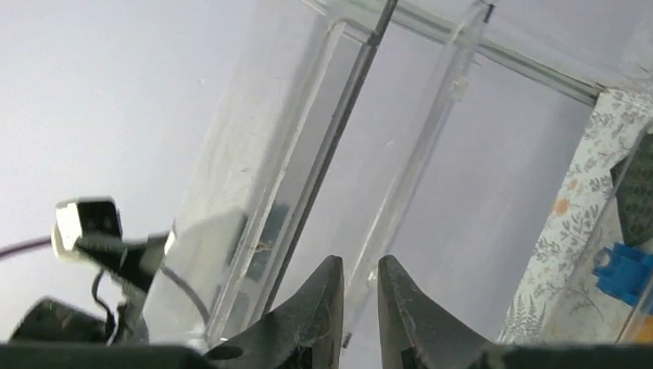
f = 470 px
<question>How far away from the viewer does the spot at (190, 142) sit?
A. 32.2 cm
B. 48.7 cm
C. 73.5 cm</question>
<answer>C.</answer>
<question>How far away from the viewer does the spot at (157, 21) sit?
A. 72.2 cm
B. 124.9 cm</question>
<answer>A.</answer>
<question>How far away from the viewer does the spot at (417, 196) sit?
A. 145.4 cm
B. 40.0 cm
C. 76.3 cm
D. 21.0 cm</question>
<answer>C.</answer>
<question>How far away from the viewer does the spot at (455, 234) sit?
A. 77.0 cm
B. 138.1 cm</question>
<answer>A.</answer>
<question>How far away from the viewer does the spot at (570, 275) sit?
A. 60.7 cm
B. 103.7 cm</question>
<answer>A.</answer>
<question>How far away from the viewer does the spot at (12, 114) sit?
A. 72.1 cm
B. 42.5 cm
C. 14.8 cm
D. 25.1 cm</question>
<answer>A.</answer>
